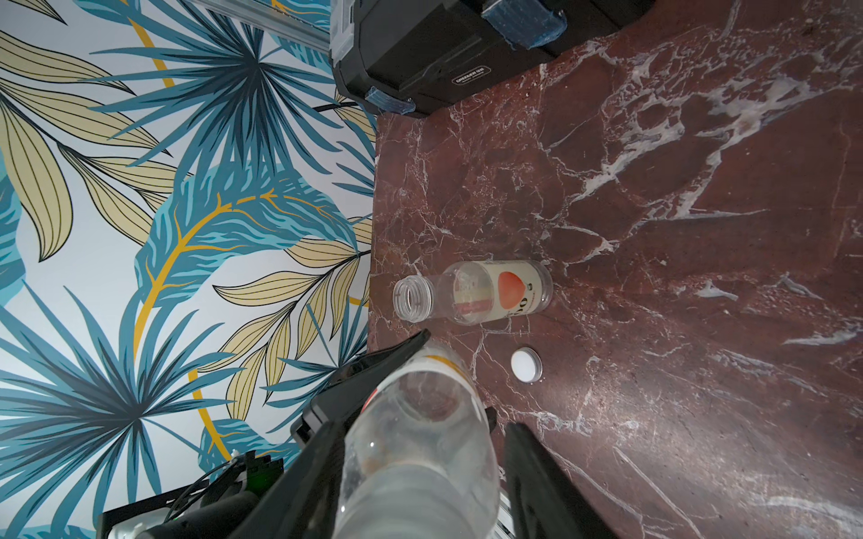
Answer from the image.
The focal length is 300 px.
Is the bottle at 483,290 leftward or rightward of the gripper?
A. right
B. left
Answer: A
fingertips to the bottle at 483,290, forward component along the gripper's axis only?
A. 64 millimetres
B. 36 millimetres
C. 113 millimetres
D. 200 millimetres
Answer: D
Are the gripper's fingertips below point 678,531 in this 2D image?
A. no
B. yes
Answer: A
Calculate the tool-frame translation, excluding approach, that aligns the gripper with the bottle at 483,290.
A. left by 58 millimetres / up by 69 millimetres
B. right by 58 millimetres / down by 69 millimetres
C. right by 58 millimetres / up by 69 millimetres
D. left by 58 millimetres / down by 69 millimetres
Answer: B
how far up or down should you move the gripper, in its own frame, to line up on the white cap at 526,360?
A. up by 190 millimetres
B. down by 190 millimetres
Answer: B
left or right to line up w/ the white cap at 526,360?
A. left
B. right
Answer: B
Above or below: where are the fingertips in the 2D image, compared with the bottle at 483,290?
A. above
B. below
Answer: B
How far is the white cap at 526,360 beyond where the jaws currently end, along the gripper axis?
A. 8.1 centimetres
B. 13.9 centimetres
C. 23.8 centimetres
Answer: C
